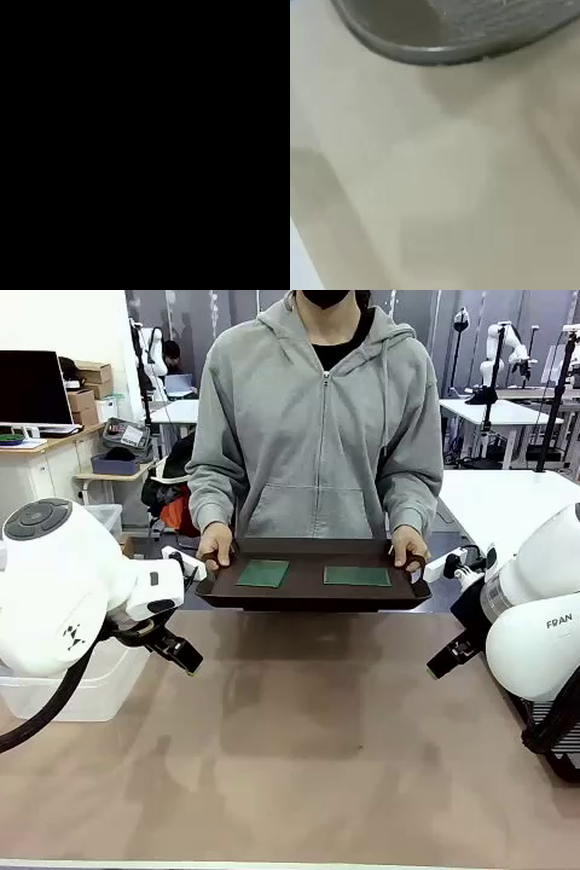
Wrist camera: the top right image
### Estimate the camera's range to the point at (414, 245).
around 27.2 centimetres

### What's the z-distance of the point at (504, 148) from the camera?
around 27.7 centimetres

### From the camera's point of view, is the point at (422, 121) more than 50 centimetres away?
no

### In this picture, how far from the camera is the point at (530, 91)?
around 28.5 centimetres

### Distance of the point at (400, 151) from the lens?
around 29.6 centimetres

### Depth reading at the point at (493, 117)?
around 28.6 centimetres

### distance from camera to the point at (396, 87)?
around 31.4 centimetres

